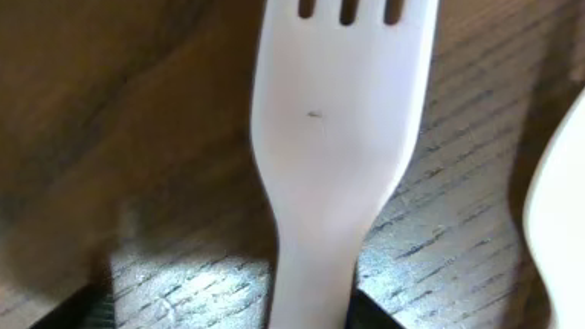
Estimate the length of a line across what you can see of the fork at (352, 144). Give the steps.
True span ≈ 2.7 cm
Edge pixels: (251, 130), (411, 153)
Apparent span = √((411 − 251)² + (153 − 130)²) = 162 px
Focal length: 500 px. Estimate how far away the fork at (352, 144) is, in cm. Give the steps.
Depth = focal length × true span ÷ apparent span = 500 × 2.7 ÷ 162 = 8.3 cm
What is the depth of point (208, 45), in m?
0.079
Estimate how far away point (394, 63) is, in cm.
7.7
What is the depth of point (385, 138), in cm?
8.0
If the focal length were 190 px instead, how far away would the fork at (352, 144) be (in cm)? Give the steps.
Depth = focal length × true span ÷ apparent span = 190 × 2.7 ÷ 162 = 3.2 cm
